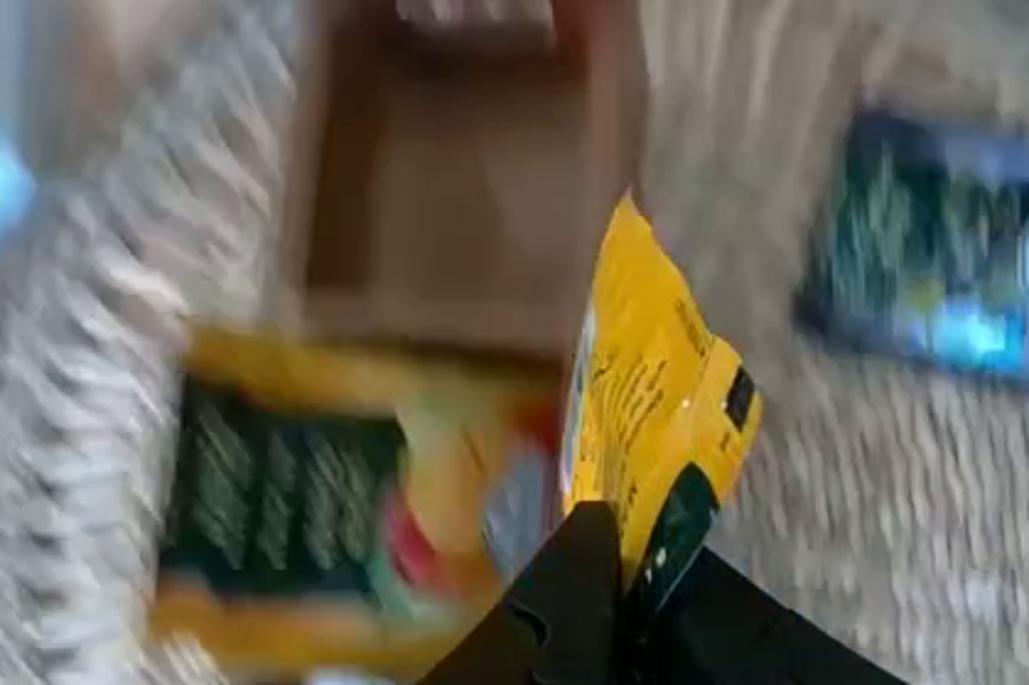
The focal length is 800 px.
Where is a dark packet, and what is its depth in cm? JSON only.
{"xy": [981, 229], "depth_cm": 19.7}
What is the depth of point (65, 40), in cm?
25.9
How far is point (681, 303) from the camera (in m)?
0.100
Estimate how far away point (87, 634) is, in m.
0.234
